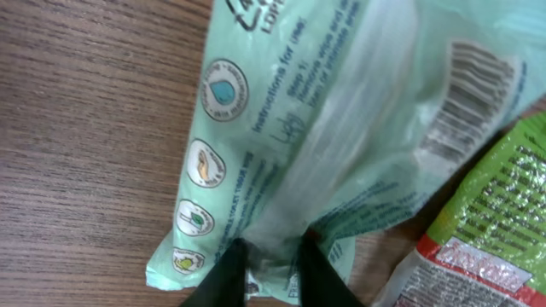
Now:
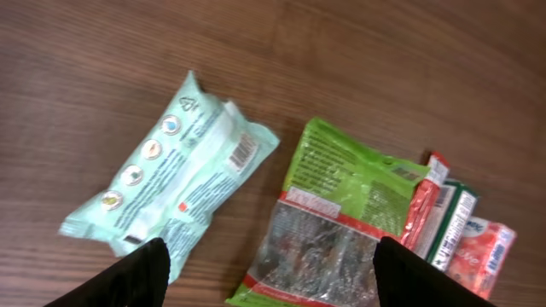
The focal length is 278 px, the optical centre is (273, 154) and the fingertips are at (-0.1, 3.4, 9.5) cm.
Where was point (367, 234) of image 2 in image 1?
out of view
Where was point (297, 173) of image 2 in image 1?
[471, 216]
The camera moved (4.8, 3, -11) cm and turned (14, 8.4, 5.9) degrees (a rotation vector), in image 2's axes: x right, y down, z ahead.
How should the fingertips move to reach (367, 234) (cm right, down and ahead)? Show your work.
Match in image 1: out of view, so can't triangulate
Estimated depth ≈ 24.1 cm
Right of the camera = (x - centre x) · depth / focal length = (367 - 273) · 24.1 / 278 = 8.1 cm
Down from the camera = (y - centre y) · depth / focal length = (234 - 154) · 24.1 / 278 = 6.9 cm
Offset = (right, down, depth) - fingertips = (8.1, 6.9, 24.1) - (-0.1, 3.4, 9.5) = (8.2, 3.5, 14.6) cm
Between the fingers? no
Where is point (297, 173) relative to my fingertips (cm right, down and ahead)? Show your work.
Match in image 1: (471, 216)
Lens distortion: small
Without the rotation = (471, 216) rotated by (-14, -8.4, -5.9) degrees = (435, 264)
Disparity in x = 435 - 297 = 138 px
Pixels from centre = 435 - 273 = 162 px
Depth = (focal length · move right - pixels from centre · move ahead) / disparity = (278 · 4.8 - 162 · (-11)) / 138 = (1334.4 - (-1782)) / 138 = 3116.4 / 138 = 22.6 cm
Right of the camera = (x - centre x) · depth / focal length = (297 - 273) · 22.6 / 278 = 2.0 cm
Down from the camera = (y - centre y) · depth / focal length = (173 - 154) · 22.6 / 278 = 1.5 cm
Offset = (right, down, depth) - fingertips = (2.0, 1.5, 22.6) - (-0.1, 3.4, 9.5) = (2.1, -1.9, 13.1) cm
Between the fingers? no
